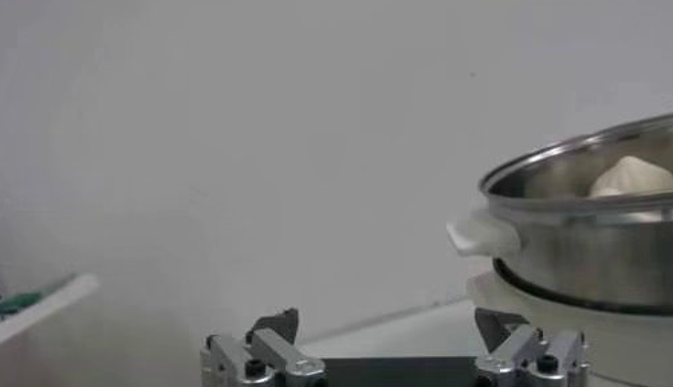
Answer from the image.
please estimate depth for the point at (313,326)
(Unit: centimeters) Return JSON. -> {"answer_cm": 69.6}
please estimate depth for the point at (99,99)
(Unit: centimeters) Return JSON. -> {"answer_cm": 67.4}
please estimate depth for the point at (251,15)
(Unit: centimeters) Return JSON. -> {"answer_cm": 63.5}
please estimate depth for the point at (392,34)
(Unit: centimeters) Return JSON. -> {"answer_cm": 61.9}
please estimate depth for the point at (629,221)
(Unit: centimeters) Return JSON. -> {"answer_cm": 23.1}
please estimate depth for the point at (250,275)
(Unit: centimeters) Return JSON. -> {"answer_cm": 69.3}
